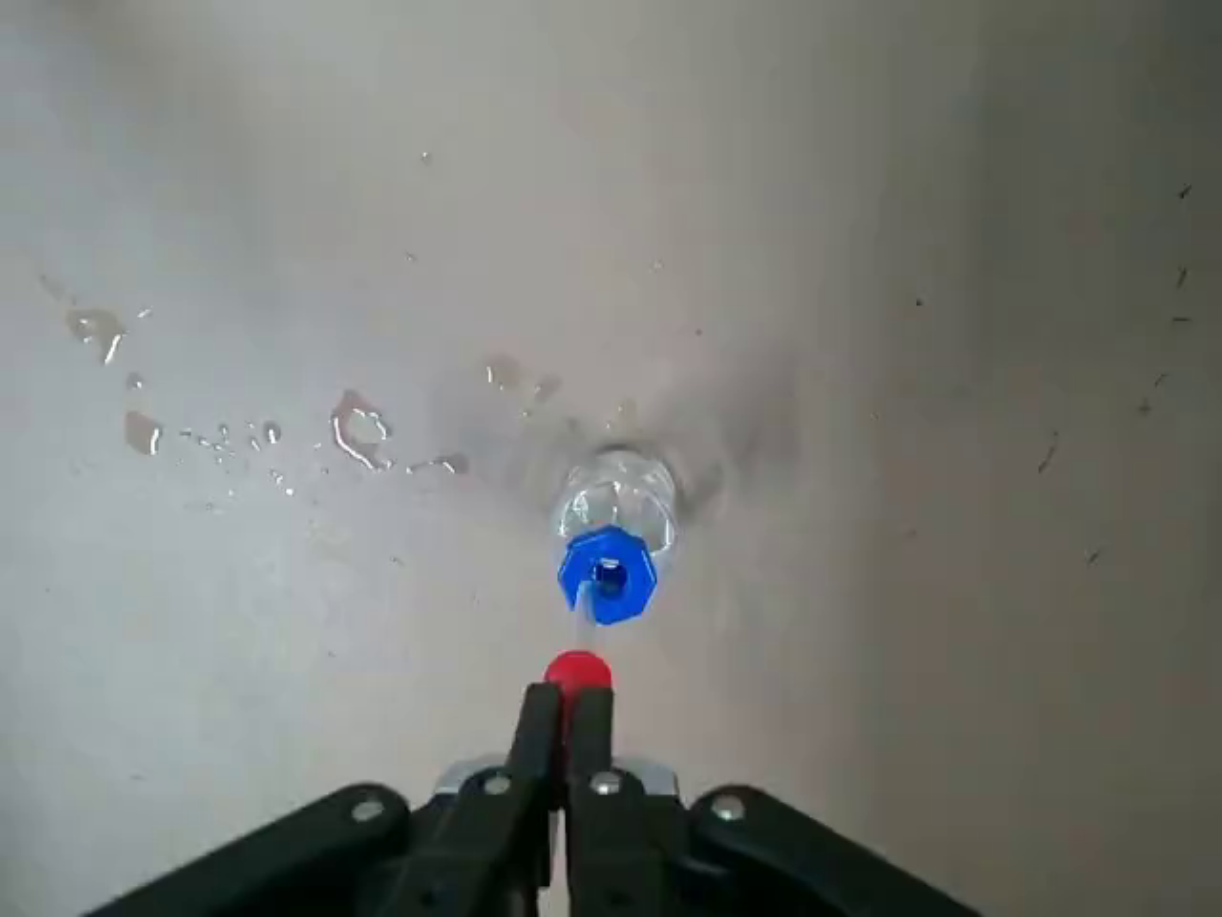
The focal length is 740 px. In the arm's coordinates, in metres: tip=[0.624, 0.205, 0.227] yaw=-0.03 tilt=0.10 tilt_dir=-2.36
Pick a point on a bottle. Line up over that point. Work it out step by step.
Bottle: pixel (615, 514)
Spot straight below the gripper: (612, 553)
Gap right in the picture ~ -0.001 m
Gap up in the picture ~ 0.008 m
Picture right, in the arm's axes = (cos(yaw), sin(yaw)) = (cos(-0.03), sin(-0.03)) = (1.000, -0.030)
Picture up, in the arm's axes = (-sin(yaw), cos(yaw)) = (0.030, 1.000)
Move = gap right * picture right + gap up * picture up = -0.001 * (1.000, -0.030) + 0.008 * (0.030, 1.000) = (-0.001, 0.008) m
Target = tip + move = (0.624, 0.205) + (-0.001, 0.008) = (0.623, 0.213) m
Length of the move = sqrt((-0.001)**2 + 0.008**2) = 0.008 m
Lined up before moving (within 0.02 m)? 0.008 < 0.02, so yes
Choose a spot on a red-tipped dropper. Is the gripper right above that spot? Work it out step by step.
Red-tipped dropper: pixel (577, 669)
Spot straight below the gripper: (612, 553)
Gap right in the picture ~ 0.000 m
Gap up in the picture ~ 0.008 m (as if seen from straight overhead; perspective puts the point's pixel below the landing spot)
Picture right, in the arm's axes = (cos(yaw), sin(yaw)) = (cos(-0.03), sin(-0.03)) = (1.000, -0.030)
Picture up, in the arm's axes = (-sin(yaw), cos(yaw)) = (0.030, 1.000)
Move = gap right * picture right + gap up * picture up = 0.000 * (1.000, -0.030) + 0.008 * (0.030, 1.000) = (0.000, 0.008) m
Target = tip + move = (0.624, 0.205) + (0.000, 0.008) = (0.624, 0.213) m
Length of the move = sqrt(0.000**2 + 0.008**2) = 0.008 m
Lined up (within 0.02 m)? 0.008 < 0.02, so yes
